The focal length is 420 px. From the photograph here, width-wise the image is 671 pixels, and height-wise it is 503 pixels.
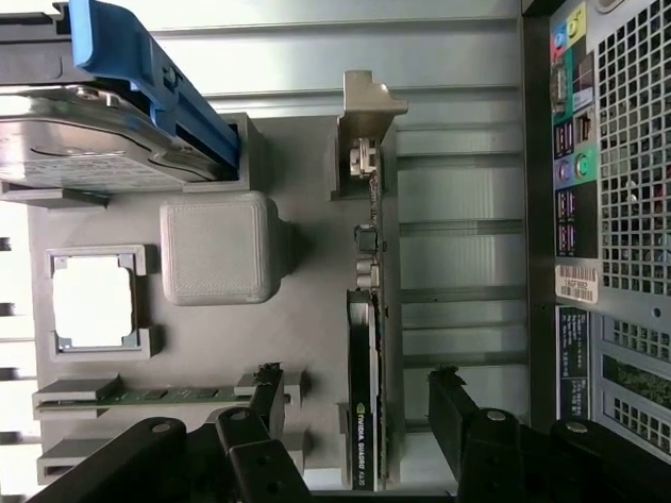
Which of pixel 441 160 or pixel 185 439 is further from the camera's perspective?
pixel 441 160

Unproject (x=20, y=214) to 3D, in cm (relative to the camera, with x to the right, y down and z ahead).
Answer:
(-19.3, -2.3, 25.4)

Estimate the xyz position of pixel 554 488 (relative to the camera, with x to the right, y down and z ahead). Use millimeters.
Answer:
(47, 50, 88)

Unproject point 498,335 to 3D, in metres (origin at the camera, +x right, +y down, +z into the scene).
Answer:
(0.097, 0.050, 0.250)

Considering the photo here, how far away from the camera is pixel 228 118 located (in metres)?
0.21

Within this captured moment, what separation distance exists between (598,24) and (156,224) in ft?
0.81

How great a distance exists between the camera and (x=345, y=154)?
196mm

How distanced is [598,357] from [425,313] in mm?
96

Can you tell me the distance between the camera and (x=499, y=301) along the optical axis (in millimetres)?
249

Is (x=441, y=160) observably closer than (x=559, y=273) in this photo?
No

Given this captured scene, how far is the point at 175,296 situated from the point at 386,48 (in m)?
0.21

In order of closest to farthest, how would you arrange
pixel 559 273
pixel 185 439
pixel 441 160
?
pixel 185 439
pixel 559 273
pixel 441 160

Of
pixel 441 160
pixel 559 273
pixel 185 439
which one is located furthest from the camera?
pixel 441 160

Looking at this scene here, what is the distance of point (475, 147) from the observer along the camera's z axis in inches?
9.76

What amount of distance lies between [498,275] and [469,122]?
9.2 centimetres

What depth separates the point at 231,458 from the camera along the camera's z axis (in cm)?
8.5

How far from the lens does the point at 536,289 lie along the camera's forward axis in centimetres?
23.4

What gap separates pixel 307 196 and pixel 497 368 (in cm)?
15.3

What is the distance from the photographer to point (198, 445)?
0.10 m

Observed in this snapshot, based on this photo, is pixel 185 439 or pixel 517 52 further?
pixel 517 52

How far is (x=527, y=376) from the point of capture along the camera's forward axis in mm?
239

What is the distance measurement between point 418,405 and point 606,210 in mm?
148

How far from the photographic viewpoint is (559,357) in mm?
234
